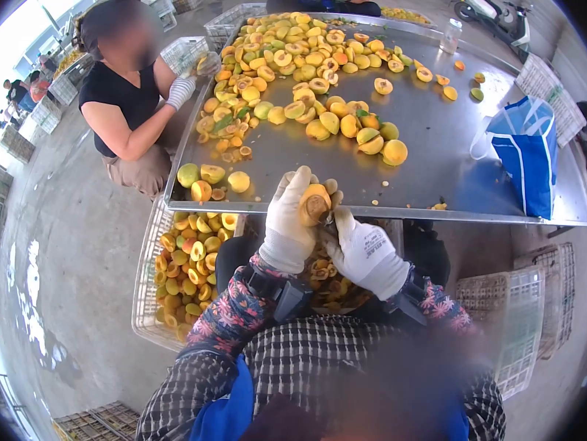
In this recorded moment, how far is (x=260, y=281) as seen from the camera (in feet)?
0.961

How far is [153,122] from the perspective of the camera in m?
0.537

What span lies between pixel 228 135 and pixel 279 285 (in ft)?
1.567

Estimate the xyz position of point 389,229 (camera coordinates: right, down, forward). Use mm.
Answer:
(302, 28, 669)

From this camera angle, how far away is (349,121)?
1.726ft

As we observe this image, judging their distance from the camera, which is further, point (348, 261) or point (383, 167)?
point (383, 167)

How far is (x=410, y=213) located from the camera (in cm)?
44.2

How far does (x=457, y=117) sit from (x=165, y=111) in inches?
38.45

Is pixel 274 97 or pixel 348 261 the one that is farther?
pixel 274 97

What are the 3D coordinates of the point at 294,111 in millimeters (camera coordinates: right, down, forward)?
(6, -292, 561)

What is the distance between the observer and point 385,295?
292mm

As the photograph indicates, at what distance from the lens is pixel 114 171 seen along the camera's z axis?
2.400 ft

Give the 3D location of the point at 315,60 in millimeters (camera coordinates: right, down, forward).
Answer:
(79, -542, 629)

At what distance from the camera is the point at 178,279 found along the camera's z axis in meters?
0.703

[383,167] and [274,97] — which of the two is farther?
[274,97]

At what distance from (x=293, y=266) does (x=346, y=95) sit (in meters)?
0.590

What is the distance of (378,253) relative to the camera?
29.2 cm

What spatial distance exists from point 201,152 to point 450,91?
3.041ft

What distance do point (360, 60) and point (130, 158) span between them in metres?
0.860

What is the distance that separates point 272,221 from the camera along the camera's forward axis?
294 mm

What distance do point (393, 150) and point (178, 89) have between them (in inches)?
25.00
